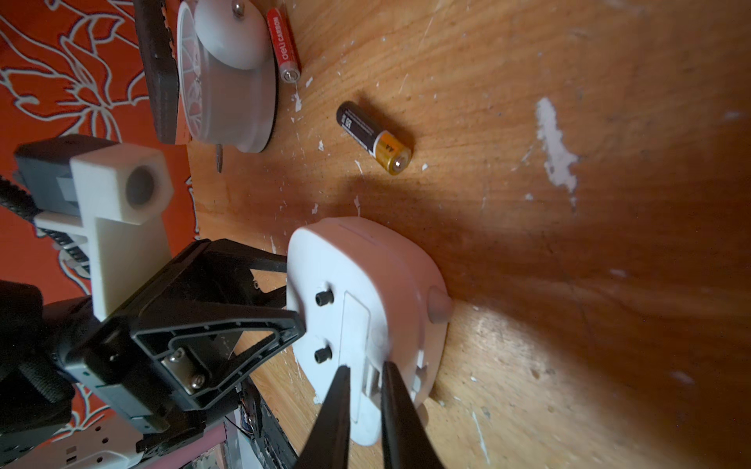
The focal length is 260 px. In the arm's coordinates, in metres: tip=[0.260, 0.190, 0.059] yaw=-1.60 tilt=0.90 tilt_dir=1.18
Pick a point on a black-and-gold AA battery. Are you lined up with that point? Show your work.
Black-and-gold AA battery: pixel (389, 152)
Where the gripper would land if lowered straight down: (412, 351)
Error right in the picture ~ -0.023 m
Error up in the picture ~ 0.077 m
Picture right, in the arm's axes = (cos(yaw), sin(yaw)) = (cos(-1.60), sin(-1.60)) = (-0.029, -1.000)
Picture up, in the arm's axes = (-sin(yaw), cos(yaw)) = (1.000, -0.029)
Move = error right * picture right + error up * picture up = -0.023 * (-0.029, -1.000) + 0.077 * (1.000, -0.029) = (0.078, 0.021) m
Target = tip + move = (0.260, 0.190) + (0.078, 0.021) = (0.338, 0.211) m
Distance to move = sqrt(0.078**2 + 0.021**2) = 0.081 m
Lined up (within 0.02 m)? 0.081 >= 0.02, so no
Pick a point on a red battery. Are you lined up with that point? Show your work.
Red battery: pixel (288, 62)
Where the gripper would land if lowered straight down: (412, 351)
Error right in the picture ~ -0.124 m
Error up in the picture ~ 0.139 m
Picture right, in the arm's axes = (cos(yaw), sin(yaw)) = (cos(-1.60), sin(-1.60)) = (-0.029, -1.000)
Picture up, in the arm's axes = (-sin(yaw), cos(yaw)) = (1.000, -0.029)
Move = error right * picture right + error up * picture up = -0.124 * (-0.029, -1.000) + 0.139 * (1.000, -0.029) = (0.143, 0.120) m
Target = tip + move = (0.260, 0.190) + (0.143, 0.120) = (0.403, 0.310) m
Distance to move = sqrt(0.143**2 + 0.120**2) = 0.187 m
Lined up (within 0.02 m)? 0.187 >= 0.02, so no
